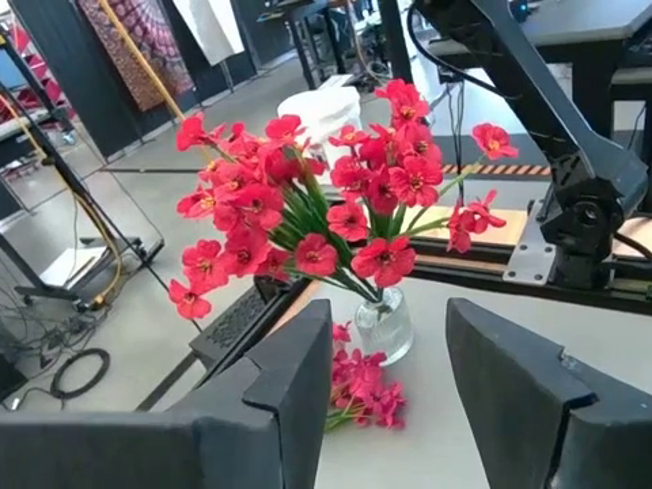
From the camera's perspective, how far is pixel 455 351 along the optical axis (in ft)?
0.32

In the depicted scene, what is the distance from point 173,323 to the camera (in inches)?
88.11

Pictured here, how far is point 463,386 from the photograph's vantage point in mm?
94

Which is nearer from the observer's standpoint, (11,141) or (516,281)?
(516,281)

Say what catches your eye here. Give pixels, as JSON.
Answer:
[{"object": "clear vase", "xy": [382, 326]}]

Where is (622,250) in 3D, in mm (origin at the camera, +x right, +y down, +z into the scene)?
(358, 7, 510)

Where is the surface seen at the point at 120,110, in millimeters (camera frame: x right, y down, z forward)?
(-2143, -1397, 4693)

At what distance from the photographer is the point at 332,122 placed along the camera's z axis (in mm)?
2343

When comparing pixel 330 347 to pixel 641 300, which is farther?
pixel 641 300

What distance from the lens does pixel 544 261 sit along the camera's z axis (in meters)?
0.52

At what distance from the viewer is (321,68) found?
4203 mm

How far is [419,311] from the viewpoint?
54.5 centimetres

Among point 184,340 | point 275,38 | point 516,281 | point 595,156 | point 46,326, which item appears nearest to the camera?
point 595,156

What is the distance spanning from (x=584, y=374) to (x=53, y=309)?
122.58 inches

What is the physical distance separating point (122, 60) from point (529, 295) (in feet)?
16.23

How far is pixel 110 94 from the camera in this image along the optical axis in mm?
4585

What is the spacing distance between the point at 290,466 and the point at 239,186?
29.3cm

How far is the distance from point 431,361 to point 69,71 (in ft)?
16.12
